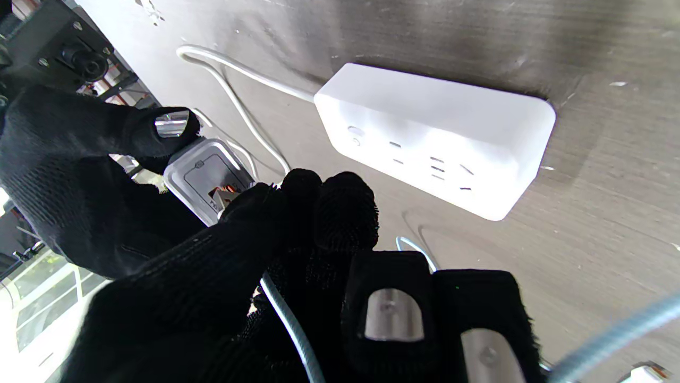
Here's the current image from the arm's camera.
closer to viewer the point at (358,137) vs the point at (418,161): the point at (418,161)
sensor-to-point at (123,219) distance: 14.6 centimeters
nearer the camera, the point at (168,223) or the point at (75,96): the point at (75,96)
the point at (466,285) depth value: 6.6 centimeters
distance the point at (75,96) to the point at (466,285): 16.4 centimeters
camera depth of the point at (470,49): 11.4 centimeters
